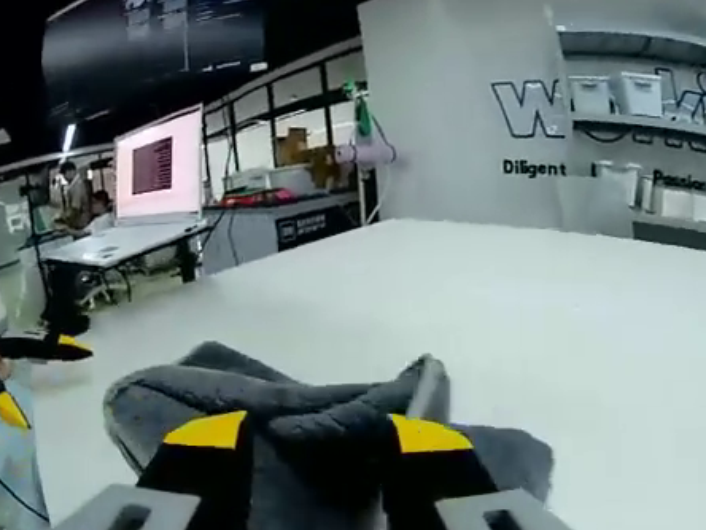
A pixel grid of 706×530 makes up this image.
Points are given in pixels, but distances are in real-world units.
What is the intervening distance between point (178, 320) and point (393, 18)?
3042 millimetres

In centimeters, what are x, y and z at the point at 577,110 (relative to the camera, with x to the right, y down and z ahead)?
(139.8, -91.1, 153.9)

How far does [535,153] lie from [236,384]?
2668 millimetres

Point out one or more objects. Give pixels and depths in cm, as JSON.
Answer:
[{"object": "towel", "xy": [285, 398], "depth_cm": 20.2}, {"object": "lit monitor", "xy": [159, 166], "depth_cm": 62.8}]

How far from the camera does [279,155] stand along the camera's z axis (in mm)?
2893

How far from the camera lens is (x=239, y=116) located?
4.714 meters

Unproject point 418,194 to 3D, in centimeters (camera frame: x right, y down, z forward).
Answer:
(57.8, -60.1, 282.4)

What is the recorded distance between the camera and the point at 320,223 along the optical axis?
2618 mm

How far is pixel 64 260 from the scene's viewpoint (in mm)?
450

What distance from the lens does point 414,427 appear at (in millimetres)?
99

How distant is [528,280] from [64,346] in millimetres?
720

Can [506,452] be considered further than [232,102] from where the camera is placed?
No

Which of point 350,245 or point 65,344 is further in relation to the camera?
point 350,245

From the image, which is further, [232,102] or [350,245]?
[232,102]

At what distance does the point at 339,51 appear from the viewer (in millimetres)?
3349

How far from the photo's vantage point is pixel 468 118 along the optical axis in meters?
2.416

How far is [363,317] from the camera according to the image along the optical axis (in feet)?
1.566

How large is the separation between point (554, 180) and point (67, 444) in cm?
283.3
